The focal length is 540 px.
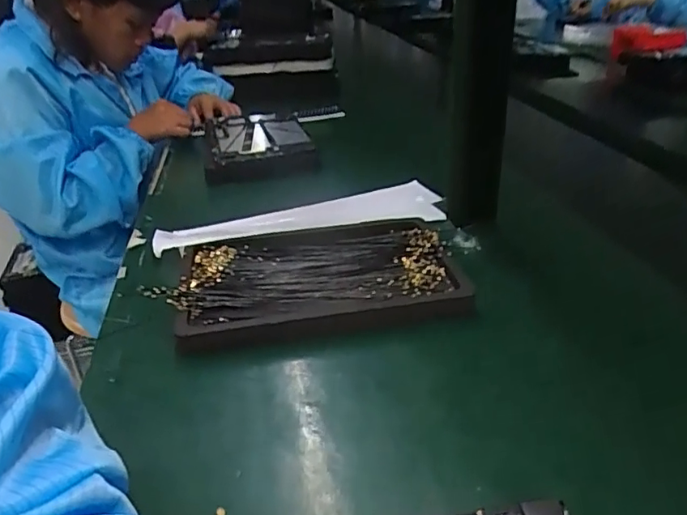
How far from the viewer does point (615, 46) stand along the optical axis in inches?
39.74

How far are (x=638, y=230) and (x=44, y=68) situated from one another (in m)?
0.816

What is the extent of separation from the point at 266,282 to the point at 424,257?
14.5 cm

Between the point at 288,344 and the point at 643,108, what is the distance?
853 millimetres

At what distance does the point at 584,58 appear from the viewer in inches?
41.31

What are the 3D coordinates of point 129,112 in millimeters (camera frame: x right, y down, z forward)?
(-362, -245, 915)

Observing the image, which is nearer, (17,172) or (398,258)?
(398,258)

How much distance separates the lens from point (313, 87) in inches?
42.08

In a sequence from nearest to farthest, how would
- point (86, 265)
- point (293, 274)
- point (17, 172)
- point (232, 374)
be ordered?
point (232, 374) → point (293, 274) → point (17, 172) → point (86, 265)

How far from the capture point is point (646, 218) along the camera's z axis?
549 millimetres

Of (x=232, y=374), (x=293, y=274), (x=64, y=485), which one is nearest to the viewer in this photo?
(x=64, y=485)

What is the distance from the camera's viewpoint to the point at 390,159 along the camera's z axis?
95.7cm

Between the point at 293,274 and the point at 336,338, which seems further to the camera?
the point at 293,274

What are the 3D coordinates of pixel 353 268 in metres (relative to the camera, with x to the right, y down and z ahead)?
(0.009, 0.010, 0.496)

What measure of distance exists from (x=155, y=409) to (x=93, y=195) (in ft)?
1.734

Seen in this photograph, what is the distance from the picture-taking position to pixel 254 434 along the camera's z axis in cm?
35.5

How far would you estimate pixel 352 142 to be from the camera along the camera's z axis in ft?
3.772

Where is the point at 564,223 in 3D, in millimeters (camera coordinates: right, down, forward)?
(224, -35, 551)

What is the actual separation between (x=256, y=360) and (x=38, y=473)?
0.699 ft

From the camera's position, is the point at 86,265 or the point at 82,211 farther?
the point at 86,265

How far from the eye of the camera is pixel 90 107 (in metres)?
0.848

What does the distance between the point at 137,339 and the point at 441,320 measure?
24.5cm

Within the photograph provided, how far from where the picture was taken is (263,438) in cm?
35.2
